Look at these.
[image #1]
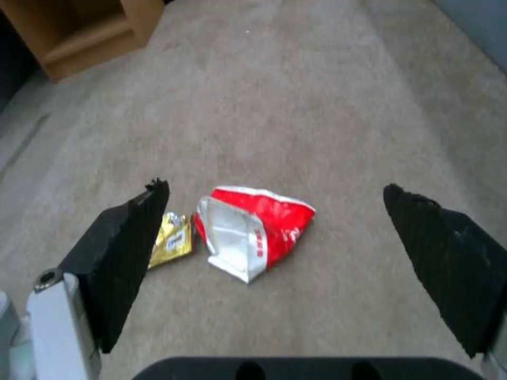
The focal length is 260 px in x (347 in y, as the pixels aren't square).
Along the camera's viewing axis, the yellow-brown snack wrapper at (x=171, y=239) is 382mm out.
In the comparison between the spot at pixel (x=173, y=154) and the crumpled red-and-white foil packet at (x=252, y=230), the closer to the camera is the crumpled red-and-white foil packet at (x=252, y=230).
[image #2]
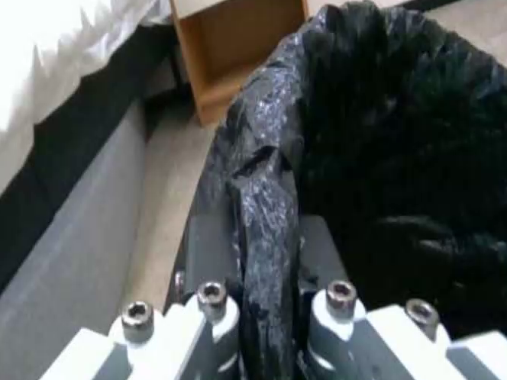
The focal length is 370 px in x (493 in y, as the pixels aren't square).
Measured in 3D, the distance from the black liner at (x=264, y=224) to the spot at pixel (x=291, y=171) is 22mm.
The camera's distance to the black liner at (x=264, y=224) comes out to 110mm.
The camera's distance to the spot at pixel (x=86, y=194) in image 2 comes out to 656mm.
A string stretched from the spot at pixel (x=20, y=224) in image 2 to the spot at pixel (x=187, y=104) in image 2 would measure 1043mm.
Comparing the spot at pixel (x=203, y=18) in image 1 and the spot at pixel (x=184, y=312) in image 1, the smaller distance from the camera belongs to the spot at pixel (x=184, y=312) in image 1.
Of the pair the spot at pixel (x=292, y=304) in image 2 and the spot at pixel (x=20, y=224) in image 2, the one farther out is the spot at pixel (x=20, y=224) in image 2.
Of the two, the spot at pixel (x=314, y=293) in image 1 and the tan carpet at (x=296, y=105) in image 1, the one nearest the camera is the spot at pixel (x=314, y=293) in image 1.
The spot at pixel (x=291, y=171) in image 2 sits 125mm from the camera.
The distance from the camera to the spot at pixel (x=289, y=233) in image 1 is 317mm.
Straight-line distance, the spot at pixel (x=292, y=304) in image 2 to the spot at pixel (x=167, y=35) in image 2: 1357mm.
